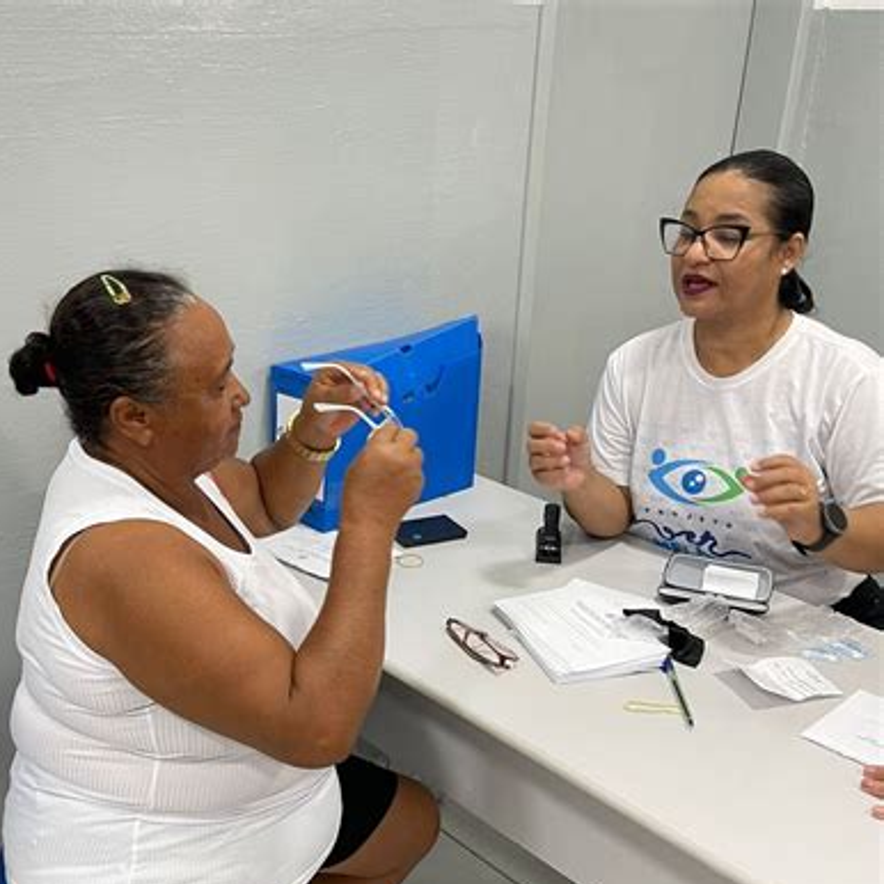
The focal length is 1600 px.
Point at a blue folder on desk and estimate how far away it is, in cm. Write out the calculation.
Position in the image: (415, 401)
Edge pixels: (278, 433), (479, 374)
Apparent size = sqrt((479 - 278)**2 + (433 - 374)**2) = 209 px
Actual size ~ 34.1 cm
Distance = focal length * actual size / apparent size = 1600 * 34.1 / 209 = 261.1 cm
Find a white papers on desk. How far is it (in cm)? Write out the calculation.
Position in the image: (580, 630)
Edge pixels: (495, 610), (667, 651)
Apparent size = sqrt((667 - 495)**2 + (651 - 610)**2) = 177 px
Actual size ~ 23.5 cm
Distance = focal length * actual size / apparent size = 1600 * 23.5 / 177 = 212.4 cm
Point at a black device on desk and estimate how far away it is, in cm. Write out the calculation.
Position in the image: (429, 532)
Edge pixels: (395, 537), (463, 527)
Apparent size = sqrt((463 - 395)**2 + (537 - 527)**2) = 69 px
Actual size ~ 10.7 cm
Distance = focal length * actual size / apparent size = 1600 * 10.7 / 69 = 248.1 cm
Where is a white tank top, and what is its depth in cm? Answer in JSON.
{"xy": [140, 754], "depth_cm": 186.3}
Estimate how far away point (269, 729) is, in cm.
174.9
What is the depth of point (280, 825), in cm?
195.8
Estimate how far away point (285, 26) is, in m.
2.33
